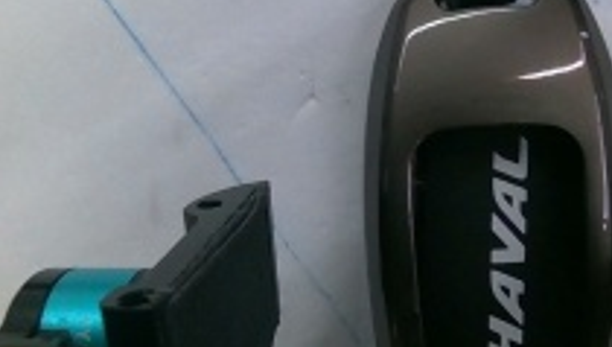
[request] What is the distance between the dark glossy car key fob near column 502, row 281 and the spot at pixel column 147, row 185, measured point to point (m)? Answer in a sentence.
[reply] A straight line from the dark glossy car key fob near column 502, row 281 to the spot at pixel column 147, row 185 would be 0.068 meters long.
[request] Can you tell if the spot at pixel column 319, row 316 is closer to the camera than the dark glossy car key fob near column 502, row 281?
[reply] no
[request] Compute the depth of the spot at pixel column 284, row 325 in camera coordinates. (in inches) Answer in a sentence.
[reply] In this image, the depth of the spot at pixel column 284, row 325 is roughly 4.7 inches.
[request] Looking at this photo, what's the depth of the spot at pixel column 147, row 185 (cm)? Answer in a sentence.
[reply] The spot at pixel column 147, row 185 lies at roughly 12.6 centimeters from the camera.
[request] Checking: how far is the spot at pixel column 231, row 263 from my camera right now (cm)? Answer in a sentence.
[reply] The spot at pixel column 231, row 263 sits 8.5 centimeters from the camera.
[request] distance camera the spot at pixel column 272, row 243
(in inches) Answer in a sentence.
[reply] The range from the camera to the spot at pixel column 272, row 243 is 4.6 inches.
